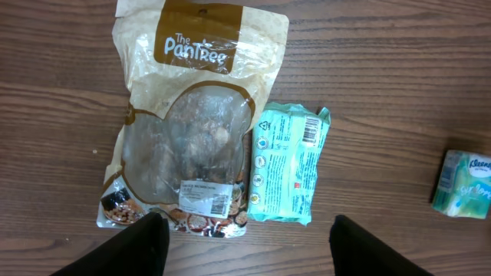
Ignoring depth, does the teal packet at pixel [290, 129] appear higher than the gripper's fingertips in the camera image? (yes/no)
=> Yes.
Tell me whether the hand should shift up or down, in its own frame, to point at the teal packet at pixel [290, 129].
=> Down.
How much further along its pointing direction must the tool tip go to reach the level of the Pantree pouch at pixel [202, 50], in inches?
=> 6.2in.
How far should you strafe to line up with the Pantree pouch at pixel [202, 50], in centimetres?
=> 3.8cm to the left.
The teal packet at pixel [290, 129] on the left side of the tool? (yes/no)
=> No.
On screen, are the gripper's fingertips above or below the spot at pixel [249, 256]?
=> Above.
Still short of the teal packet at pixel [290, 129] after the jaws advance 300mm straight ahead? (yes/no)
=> No.
